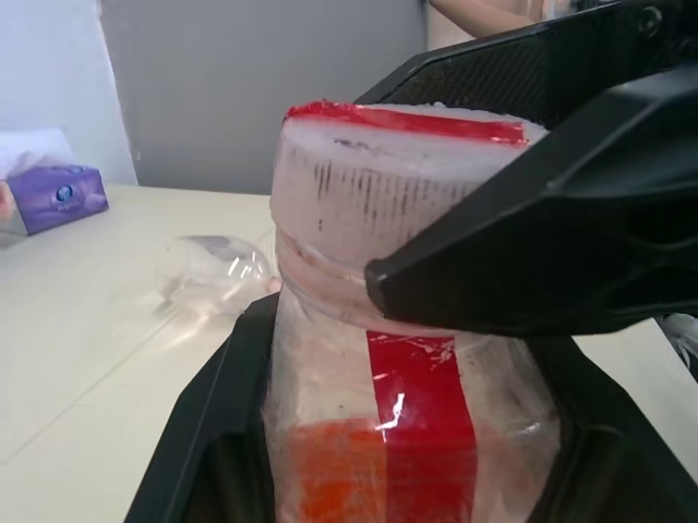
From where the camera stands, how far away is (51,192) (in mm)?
569

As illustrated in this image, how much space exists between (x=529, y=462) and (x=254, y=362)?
1.68 inches

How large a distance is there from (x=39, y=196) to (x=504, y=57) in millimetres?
649

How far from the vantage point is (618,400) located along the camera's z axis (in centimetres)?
6.2

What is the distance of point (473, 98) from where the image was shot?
78 millimetres

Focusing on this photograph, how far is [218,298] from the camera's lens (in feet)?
1.123

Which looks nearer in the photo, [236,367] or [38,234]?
[236,367]

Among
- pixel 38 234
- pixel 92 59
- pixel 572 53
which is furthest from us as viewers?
pixel 92 59

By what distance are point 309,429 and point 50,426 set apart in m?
0.286

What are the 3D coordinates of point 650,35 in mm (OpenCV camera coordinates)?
(59, -45, 83)

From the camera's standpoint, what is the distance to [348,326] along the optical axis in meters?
0.066

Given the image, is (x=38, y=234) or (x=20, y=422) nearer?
(x=20, y=422)

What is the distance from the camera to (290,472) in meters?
0.061

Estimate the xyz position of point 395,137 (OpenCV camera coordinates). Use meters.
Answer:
(0.006, -0.017, 0.059)

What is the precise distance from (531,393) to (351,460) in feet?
0.094

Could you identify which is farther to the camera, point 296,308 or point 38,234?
point 38,234

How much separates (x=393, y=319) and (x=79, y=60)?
885 millimetres

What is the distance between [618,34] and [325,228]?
73 millimetres

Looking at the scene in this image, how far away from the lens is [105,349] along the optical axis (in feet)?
1.102

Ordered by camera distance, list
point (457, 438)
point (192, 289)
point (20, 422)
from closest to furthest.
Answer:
point (457, 438)
point (20, 422)
point (192, 289)

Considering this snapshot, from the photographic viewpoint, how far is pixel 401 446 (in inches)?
2.28

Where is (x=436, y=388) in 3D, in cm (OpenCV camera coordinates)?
(1.3, 1.8, 6.2)

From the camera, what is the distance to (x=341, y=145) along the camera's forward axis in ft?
0.191
